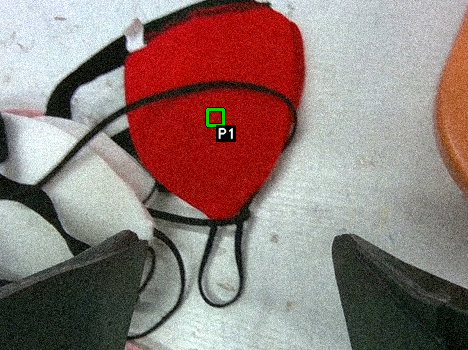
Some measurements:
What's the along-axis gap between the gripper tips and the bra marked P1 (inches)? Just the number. 4.2
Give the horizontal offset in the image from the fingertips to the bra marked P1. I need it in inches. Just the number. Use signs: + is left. 0.6
